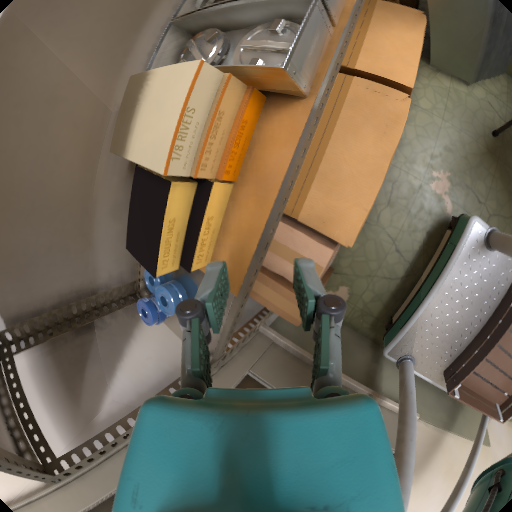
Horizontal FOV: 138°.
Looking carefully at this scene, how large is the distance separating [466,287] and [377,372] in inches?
18.85

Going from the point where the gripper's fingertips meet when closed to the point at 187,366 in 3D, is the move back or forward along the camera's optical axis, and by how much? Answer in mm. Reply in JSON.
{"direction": "back", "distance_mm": 64}

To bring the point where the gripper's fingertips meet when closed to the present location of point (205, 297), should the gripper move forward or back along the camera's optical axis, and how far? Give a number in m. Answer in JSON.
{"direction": "back", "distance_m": 0.025}

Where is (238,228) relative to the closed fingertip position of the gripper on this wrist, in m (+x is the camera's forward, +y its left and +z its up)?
(0.194, 0.030, 0.062)

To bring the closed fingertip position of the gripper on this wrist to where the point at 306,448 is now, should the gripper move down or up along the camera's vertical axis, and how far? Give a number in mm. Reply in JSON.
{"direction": "down", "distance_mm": 25}

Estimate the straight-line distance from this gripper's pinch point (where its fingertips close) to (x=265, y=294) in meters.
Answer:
0.524

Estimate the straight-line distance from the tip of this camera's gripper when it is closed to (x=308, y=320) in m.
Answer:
0.040

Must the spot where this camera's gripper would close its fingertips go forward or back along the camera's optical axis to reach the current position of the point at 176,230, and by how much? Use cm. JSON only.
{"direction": "forward", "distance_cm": 16.2}

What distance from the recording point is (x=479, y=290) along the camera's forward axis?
0.397 metres

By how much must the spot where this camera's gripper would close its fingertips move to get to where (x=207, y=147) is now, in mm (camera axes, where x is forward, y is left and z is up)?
(99, 63, 153)

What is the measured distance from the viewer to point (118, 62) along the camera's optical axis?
9.07 inches

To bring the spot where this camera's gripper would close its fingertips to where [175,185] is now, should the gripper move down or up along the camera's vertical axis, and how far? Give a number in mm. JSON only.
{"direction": "up", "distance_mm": 111}

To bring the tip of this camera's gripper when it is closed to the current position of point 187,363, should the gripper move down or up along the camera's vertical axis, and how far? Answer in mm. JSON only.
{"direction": "down", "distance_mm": 22}

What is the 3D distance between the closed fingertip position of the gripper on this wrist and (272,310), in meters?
0.539

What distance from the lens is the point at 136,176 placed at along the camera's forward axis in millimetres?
278

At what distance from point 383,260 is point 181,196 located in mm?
807

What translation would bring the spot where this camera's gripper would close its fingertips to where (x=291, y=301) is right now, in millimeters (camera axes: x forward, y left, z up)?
(473, -101, -114)

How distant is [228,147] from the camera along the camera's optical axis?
0.257m

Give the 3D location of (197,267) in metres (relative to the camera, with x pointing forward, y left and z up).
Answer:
(0.348, 0.098, -0.019)

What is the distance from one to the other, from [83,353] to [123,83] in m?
0.648
